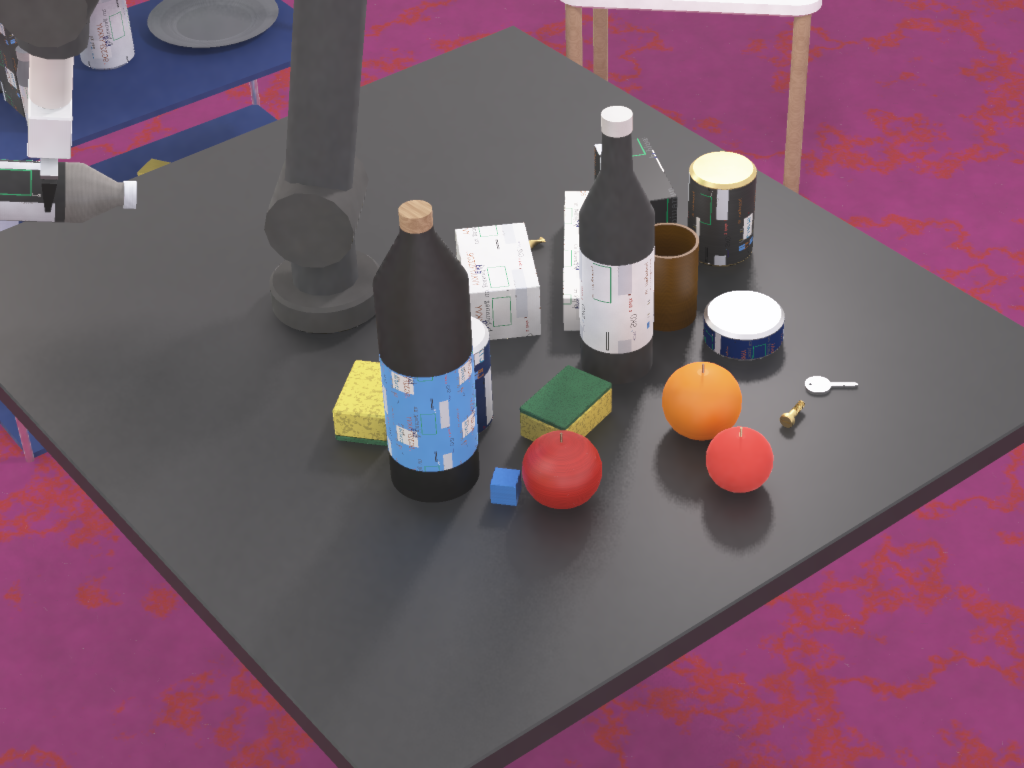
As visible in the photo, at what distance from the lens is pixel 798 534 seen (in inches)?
71.63

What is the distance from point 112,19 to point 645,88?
4.250 ft

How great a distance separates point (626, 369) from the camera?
6.543 ft

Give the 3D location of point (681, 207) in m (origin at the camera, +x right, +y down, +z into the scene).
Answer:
(0.199, -0.207, 2.259)

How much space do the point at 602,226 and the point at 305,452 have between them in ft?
1.225

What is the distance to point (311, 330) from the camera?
6.835ft

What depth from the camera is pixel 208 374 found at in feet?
6.693

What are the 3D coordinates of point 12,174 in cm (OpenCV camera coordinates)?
(-52.8, -22.1, 203.9)

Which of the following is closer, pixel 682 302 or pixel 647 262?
pixel 647 262

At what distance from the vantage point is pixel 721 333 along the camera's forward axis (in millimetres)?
2014

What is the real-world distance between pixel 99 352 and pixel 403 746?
2.170 ft

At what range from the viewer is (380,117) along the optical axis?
244.1 cm

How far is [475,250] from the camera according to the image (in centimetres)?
209.0

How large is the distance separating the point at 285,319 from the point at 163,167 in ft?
1.249

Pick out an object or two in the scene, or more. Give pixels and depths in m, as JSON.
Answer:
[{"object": "can", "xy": [743, 325], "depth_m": 2.018}]

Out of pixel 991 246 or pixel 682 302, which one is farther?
pixel 991 246

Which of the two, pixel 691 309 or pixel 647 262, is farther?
pixel 691 309

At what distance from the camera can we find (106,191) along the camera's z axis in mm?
2073
